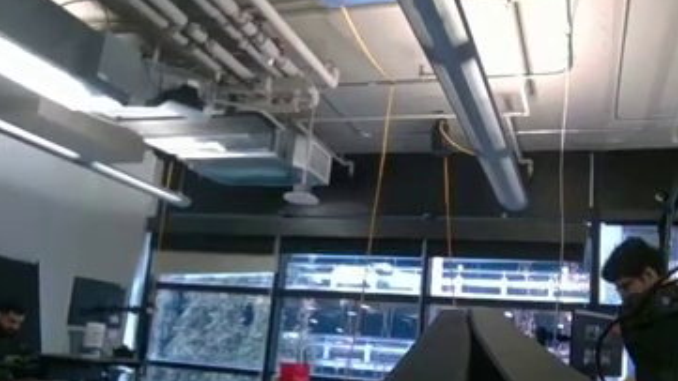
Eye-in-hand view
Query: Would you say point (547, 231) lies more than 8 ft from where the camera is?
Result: yes
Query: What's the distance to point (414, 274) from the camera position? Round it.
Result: 16 ft
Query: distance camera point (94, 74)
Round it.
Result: 13 ft
